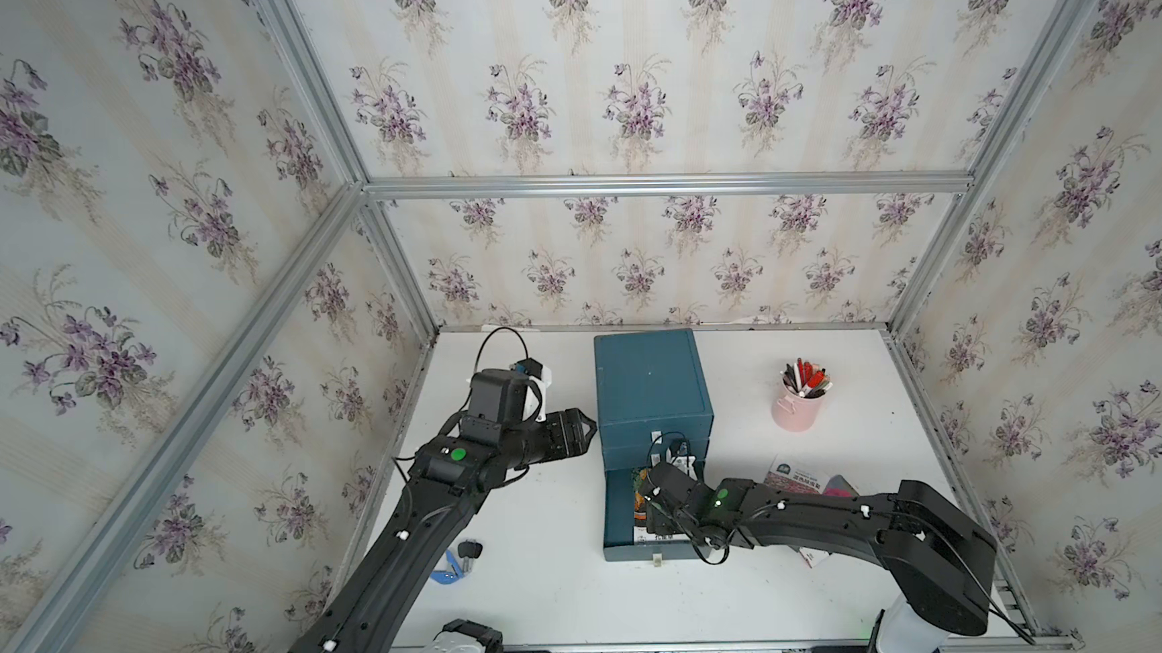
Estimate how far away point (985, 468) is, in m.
0.98
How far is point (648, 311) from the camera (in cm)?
123.1
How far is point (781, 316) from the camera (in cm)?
125.7
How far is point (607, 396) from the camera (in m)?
0.82
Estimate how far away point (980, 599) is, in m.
0.45
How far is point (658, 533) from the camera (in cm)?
76.5
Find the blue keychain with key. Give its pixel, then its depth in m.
(469, 551), 0.843 m
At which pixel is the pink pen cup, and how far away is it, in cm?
(795, 413), 97.3 cm
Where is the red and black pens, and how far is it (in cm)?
(800, 376), 100.1 cm
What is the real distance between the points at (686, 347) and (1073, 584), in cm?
72.7
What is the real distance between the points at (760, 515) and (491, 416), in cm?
33.1
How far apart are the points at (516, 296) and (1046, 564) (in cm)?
117.1
